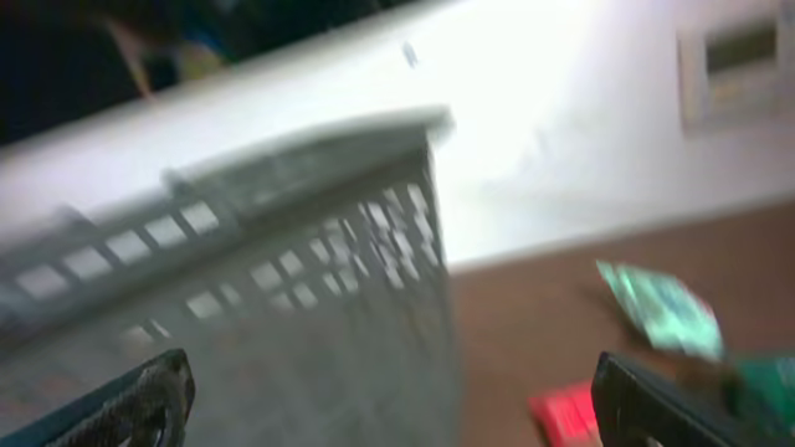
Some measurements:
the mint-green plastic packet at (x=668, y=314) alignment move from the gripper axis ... 0.251 m right, 0.159 m down
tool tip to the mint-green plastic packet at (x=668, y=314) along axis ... 0.229 m
